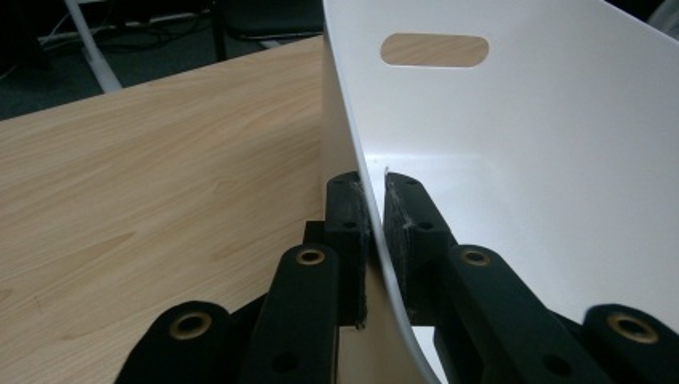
- How far off is point (144, 216) from whoever took this picture in centimetres?
- In camera coordinates, point (144, 216) has a depth of 25.9 cm.
- Say how far point (657, 236) is from point (455, 210). (Unit: centimetres)
- The distance separating point (657, 236) and point (455, 210) is roughly 11.9 cm.
- How far is point (658, 280) from me, looking through this camera in centimetres?
- Point (658, 280) has a depth from the camera of 19.8 cm.
